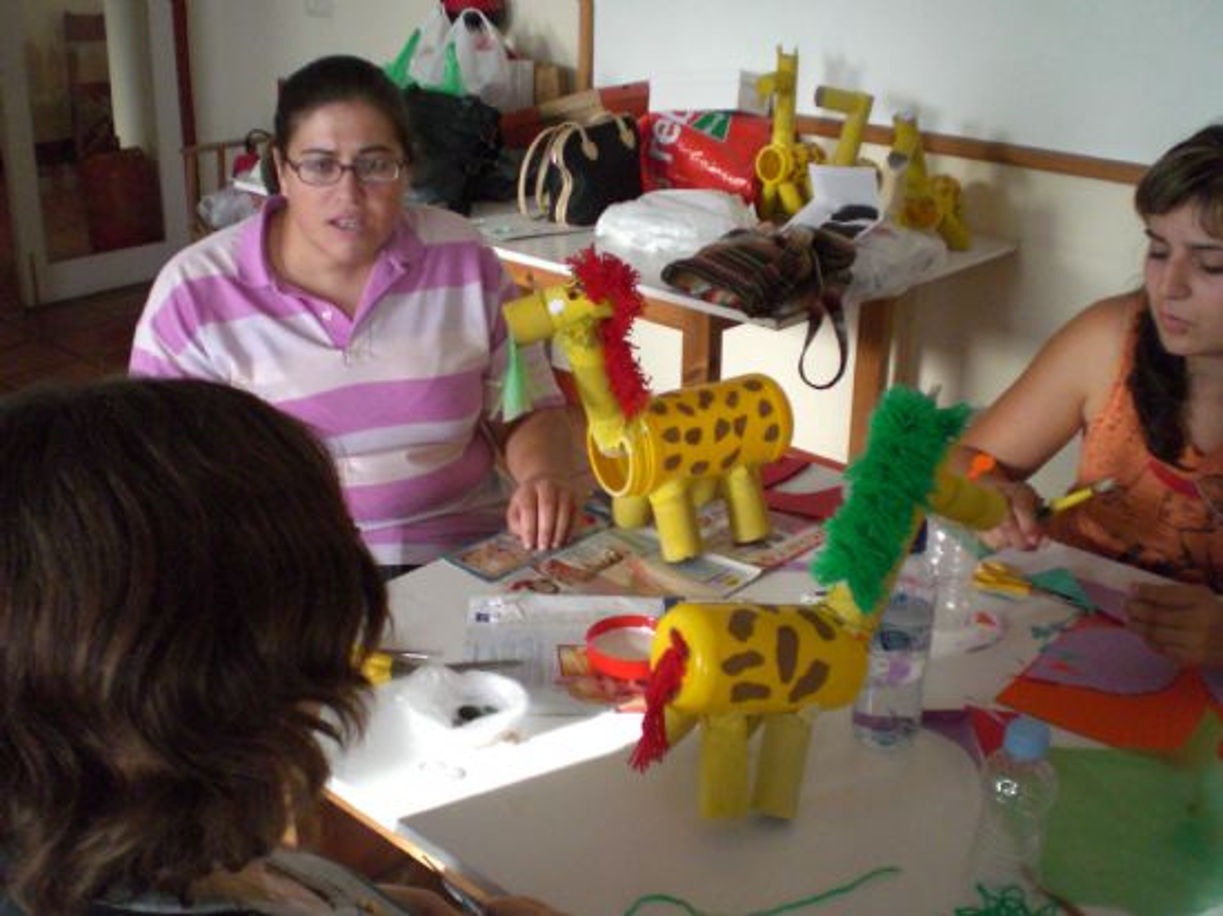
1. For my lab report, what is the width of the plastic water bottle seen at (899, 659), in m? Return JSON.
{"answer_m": 0.06}
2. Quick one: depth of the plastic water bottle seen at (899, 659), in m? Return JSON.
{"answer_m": 2.19}
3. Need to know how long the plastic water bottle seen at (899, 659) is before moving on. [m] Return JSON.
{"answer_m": 0.24}
